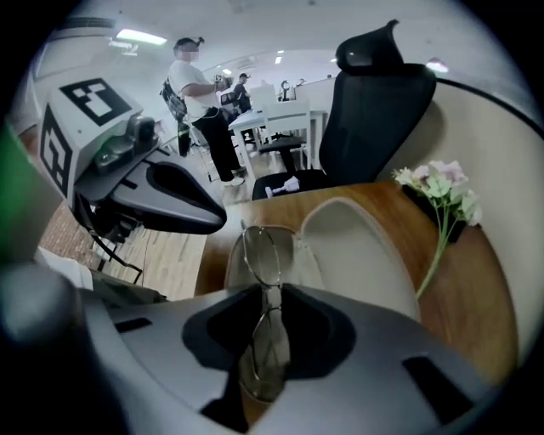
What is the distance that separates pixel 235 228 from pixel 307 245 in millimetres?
122

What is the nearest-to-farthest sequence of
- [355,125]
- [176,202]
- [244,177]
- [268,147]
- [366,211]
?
[176,202] → [366,211] → [355,125] → [268,147] → [244,177]

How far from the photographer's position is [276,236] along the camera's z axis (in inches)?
6.12

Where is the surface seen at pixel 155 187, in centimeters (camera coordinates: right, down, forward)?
(-10.2, -2.7, 8.6)

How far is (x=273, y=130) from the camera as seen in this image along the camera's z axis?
0.944 meters

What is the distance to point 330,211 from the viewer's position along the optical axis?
0.125m

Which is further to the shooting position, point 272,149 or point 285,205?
point 272,149

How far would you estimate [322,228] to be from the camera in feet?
0.457

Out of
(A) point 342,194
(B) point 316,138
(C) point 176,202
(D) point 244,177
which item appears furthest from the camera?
(D) point 244,177

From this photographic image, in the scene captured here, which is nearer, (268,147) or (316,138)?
(268,147)

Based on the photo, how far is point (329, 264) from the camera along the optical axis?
0.129 meters

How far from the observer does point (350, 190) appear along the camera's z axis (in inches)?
8.49

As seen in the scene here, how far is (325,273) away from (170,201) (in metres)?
0.166

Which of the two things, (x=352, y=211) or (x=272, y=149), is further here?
(x=272, y=149)

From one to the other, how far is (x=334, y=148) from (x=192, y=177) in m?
0.648

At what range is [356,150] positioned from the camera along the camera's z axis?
1.326 feet

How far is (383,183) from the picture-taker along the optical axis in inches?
8.44

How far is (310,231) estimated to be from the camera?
5.84 inches

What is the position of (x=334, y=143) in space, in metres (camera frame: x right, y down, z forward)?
(0.299, -0.367, 0.539)

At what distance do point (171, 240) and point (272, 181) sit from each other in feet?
4.416

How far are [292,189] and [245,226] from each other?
20.07 inches

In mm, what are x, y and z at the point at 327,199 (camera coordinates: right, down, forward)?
(95, -33, 212)

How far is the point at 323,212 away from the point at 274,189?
2.011ft
